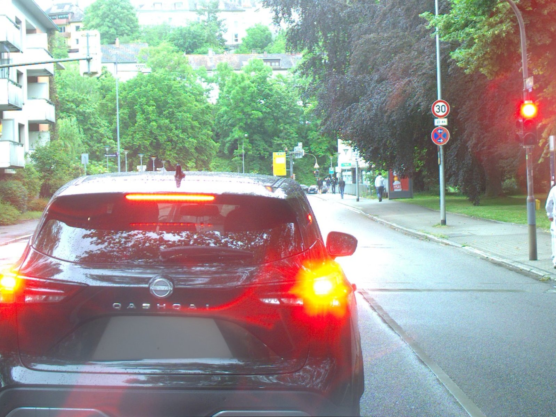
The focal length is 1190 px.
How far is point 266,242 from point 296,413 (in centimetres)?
77

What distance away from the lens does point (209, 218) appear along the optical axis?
5145 mm

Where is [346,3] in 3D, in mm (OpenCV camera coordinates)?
(3674, -10853, 63514)

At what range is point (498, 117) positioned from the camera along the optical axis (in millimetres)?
53131

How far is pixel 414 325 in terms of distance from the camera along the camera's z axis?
13458mm

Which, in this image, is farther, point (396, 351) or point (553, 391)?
point (396, 351)

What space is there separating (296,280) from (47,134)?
64.0 m

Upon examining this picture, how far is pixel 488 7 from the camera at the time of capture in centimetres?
3249

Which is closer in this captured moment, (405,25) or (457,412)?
(457,412)

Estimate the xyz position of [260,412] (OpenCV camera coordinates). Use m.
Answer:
(-0.08, 0.87, 5.08)

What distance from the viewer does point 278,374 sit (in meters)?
5.20

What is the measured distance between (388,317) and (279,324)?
30.8 ft

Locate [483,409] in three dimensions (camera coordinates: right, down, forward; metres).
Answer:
(1.43, 1.39, 8.31)

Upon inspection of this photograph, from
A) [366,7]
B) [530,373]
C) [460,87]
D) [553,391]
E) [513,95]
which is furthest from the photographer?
[366,7]

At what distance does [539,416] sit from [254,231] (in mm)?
3730

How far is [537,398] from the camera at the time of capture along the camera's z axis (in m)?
8.88

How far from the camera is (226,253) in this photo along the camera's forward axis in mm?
5127

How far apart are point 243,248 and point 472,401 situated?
4.02 metres

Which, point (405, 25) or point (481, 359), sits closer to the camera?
point (481, 359)

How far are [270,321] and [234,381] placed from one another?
0.30 m

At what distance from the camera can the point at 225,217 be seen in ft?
16.7

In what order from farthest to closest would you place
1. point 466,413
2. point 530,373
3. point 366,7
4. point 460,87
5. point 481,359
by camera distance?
point 366,7, point 460,87, point 481,359, point 530,373, point 466,413

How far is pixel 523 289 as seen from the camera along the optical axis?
60.1 ft
